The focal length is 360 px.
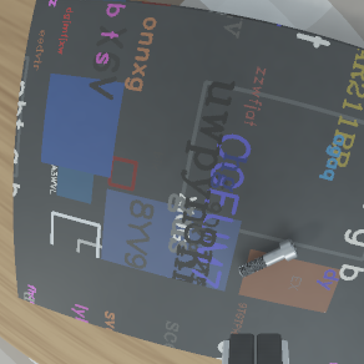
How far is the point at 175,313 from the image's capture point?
0.151 metres

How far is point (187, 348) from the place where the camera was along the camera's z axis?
0.154m

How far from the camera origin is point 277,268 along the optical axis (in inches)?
5.32

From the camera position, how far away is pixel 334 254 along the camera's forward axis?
0.128m

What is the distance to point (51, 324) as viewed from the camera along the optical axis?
0.597ft

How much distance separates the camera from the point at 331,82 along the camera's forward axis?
115mm

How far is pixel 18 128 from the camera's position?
147mm

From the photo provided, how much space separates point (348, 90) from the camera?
0.114 metres

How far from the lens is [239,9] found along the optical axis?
12.5 centimetres
